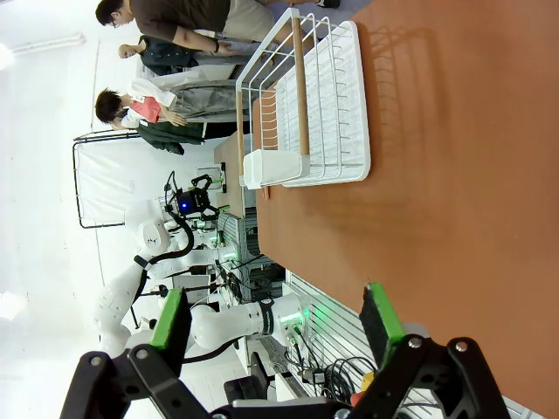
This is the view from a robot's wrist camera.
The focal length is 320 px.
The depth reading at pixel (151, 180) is 317cm.
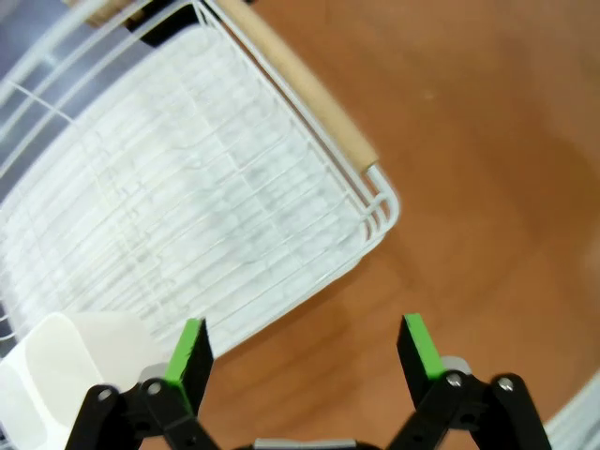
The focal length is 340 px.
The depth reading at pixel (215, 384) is 30cm.
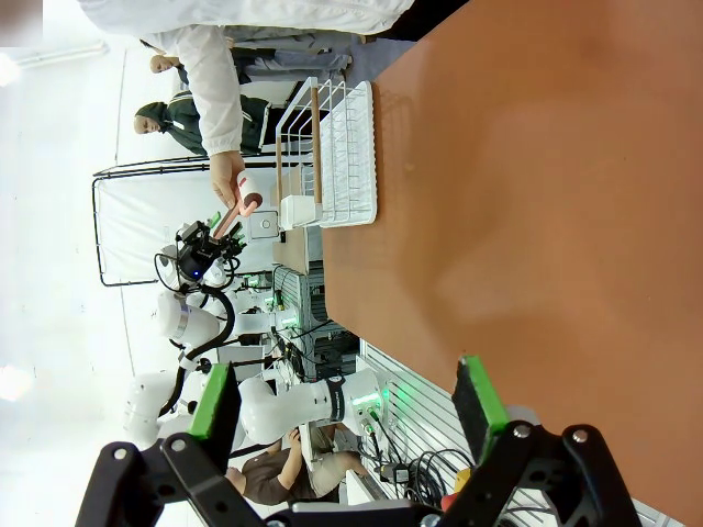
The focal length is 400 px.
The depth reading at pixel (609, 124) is 32cm.
